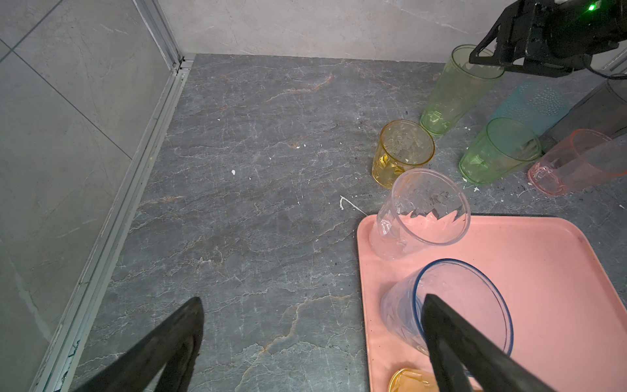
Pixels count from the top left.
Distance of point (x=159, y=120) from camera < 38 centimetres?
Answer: no
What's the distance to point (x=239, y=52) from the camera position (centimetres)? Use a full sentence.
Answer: From the viewpoint of this photo, point (x=239, y=52) is 57.2 centimetres away.
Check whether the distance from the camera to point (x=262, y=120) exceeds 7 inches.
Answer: yes
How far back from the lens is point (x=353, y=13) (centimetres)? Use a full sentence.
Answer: Relative to the camera, point (x=353, y=13) sits at a depth of 50.5 centimetres.
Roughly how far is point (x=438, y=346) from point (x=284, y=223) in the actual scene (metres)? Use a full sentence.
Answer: As the crow flies, point (x=438, y=346) to point (x=284, y=223) is 0.300 metres.
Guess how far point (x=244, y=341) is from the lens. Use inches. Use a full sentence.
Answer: Looking through the camera, point (x=244, y=341) is about 11.5 inches away.
